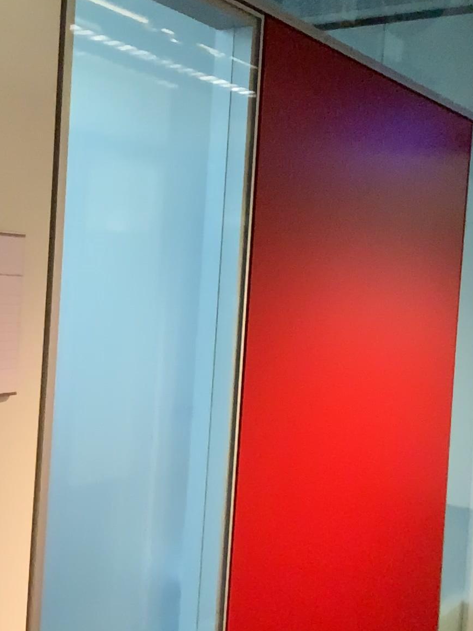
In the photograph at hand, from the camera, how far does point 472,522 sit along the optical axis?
2889 mm

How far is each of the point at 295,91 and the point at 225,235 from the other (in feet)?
1.10

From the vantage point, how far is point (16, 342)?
1.17 meters

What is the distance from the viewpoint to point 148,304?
61.4 inches

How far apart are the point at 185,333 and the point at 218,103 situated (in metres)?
0.43

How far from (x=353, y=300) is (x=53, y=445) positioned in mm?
819

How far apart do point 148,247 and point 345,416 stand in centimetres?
66

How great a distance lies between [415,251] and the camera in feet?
7.20

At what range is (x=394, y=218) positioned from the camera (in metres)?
2.08

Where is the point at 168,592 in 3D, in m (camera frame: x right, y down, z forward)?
(-0.13, 0.52, 1.66)

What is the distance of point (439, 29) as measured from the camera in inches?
116

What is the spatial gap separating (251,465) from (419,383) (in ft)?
2.48

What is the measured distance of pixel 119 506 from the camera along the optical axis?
4.97ft

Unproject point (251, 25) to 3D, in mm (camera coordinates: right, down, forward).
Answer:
(26, -528, 1590)

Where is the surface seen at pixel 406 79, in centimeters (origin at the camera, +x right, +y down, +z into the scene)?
(59, -82, 299)

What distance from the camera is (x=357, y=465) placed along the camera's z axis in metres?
2.02

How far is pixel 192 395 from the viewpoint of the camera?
1.62 metres
